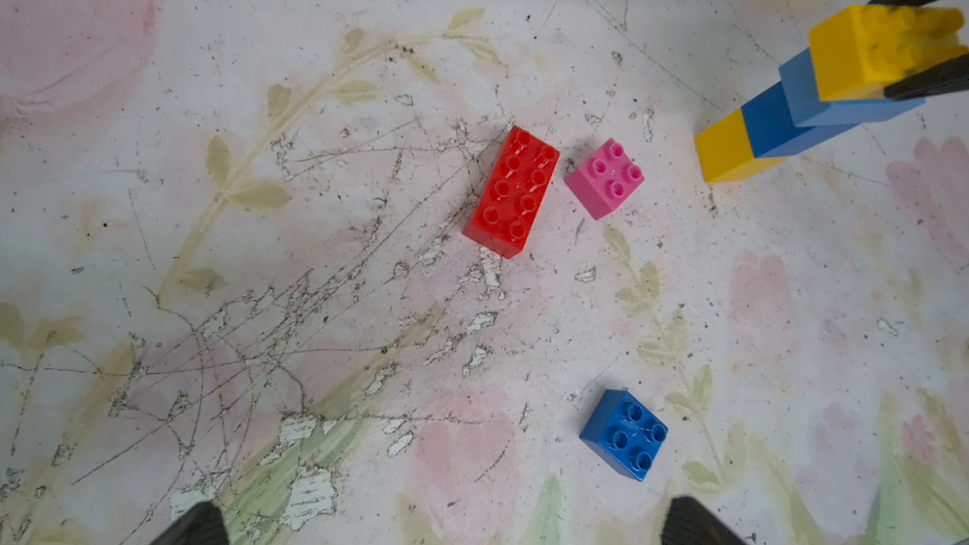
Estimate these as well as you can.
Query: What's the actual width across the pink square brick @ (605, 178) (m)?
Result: roughly 0.037 m
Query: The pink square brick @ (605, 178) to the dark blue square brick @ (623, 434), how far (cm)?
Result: roughly 13.3 cm
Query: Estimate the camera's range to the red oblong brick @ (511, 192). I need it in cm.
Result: roughly 24.9 cm
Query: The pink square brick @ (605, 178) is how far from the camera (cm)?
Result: roughly 26.9 cm
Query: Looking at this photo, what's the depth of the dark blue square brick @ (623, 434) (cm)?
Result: roughly 23.6 cm
